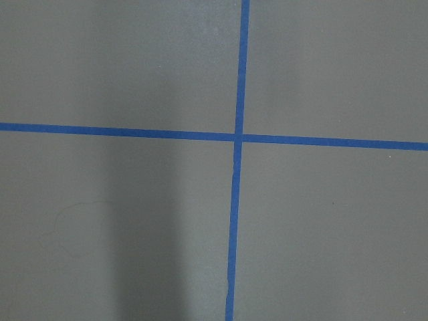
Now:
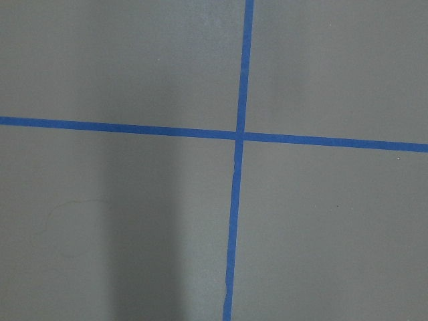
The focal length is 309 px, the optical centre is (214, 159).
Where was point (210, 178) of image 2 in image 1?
[211, 179]
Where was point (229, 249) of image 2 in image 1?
[230, 246]
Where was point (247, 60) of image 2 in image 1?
[243, 65]
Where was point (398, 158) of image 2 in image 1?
[389, 156]
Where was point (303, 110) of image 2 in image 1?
[298, 112]
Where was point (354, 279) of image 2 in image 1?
[350, 273]
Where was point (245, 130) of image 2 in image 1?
[244, 132]
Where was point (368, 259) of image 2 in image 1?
[363, 253]
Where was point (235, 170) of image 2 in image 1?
[234, 171]
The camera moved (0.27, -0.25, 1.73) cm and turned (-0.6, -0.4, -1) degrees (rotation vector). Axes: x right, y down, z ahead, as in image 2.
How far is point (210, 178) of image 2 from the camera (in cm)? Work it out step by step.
Match in image 1: (211, 179)
Lens distortion: small
Corrected for the turn = (211, 179) rotated by (0.6, 0.4, 1) degrees = (213, 176)
Parallax in x = 213 - 210 = 3 px, too small to triangulate
Depth by eye: about 38.0 cm
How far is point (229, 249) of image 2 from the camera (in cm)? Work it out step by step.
Match in image 1: (230, 246)
Lens distortion: small
Corrected for the turn = (230, 246) rotated by (0.6, 0.4, 1) degrees = (231, 243)
Parallax in y = 243 - 249 = -6 px, too small to triangulate
Depth by eye: about 38.3 cm
